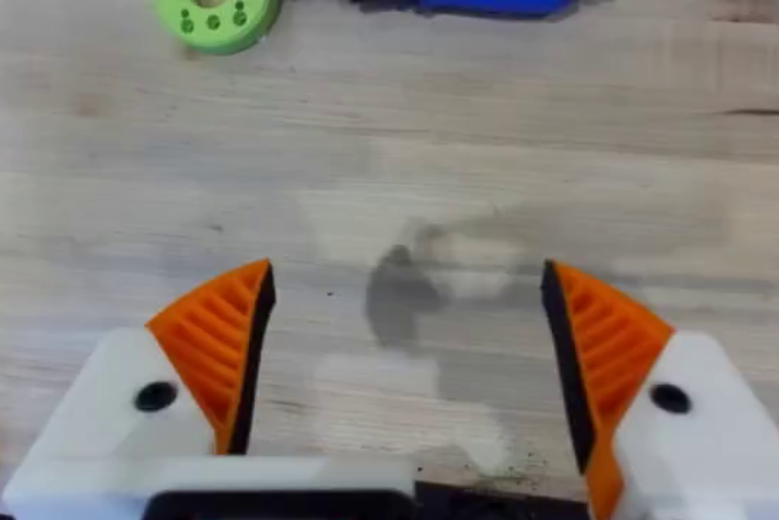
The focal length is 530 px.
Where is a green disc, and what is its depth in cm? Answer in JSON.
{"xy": [223, 28], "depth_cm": 36.6}
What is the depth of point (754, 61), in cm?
35.2
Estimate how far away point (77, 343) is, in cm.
40.9
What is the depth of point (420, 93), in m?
0.375
